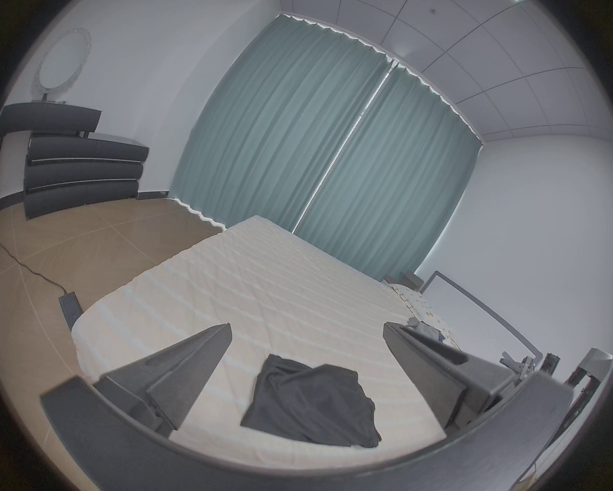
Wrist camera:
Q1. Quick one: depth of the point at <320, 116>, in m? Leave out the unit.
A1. 1.461

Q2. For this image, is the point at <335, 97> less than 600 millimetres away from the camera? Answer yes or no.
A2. No

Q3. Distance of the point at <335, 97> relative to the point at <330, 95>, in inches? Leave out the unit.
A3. 2.1

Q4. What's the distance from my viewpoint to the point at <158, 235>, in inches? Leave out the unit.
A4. 42.0

